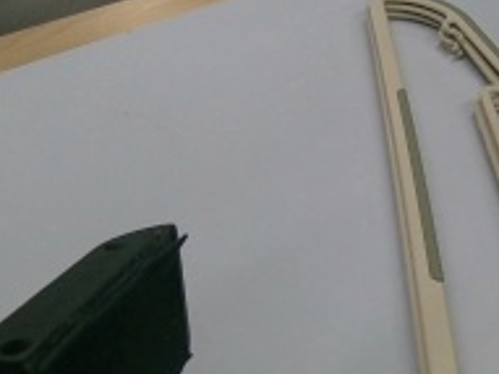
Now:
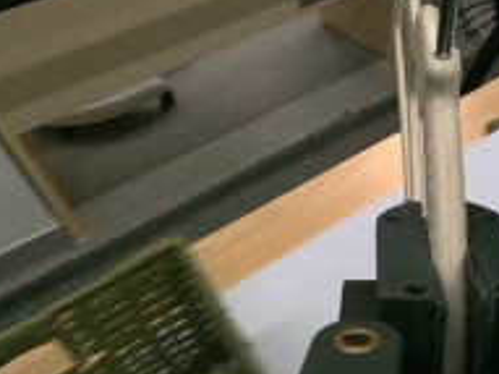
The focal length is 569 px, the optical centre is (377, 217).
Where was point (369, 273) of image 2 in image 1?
[24, 123]
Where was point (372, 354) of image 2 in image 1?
on the gripper
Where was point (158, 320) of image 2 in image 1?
out of view
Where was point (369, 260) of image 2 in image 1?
[32, 109]
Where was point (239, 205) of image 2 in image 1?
hidden
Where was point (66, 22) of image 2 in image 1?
out of view
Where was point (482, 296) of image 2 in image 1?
on the gripper
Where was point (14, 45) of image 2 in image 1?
out of view
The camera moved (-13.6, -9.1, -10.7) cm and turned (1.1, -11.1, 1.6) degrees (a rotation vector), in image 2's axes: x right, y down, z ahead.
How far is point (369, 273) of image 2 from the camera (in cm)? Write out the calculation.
Match in image 1: (24, 123)
Lens distortion: small
Without the rotation = (24, 123) rotated by (-1.1, 11.1, -1.6) degrees = (160, 150)
Disparity in x = 160 - 369 = -209 px
Pixels from centre = 160 - 377 = -217 px
Depth = (focal length × move right - pixels from centre × move ahead) / disparity = (569 × (-13.6) - (-217) × (-10.7)) / (-209) = (-7738.4 - 2321.9) / (-209) = -10060.3 / (-209) = 48.1 cm
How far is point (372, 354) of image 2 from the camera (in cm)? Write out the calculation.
Match in image 1: it moves with the camera, so can't triangulate
Estimated depth ≈ 7.1 cm
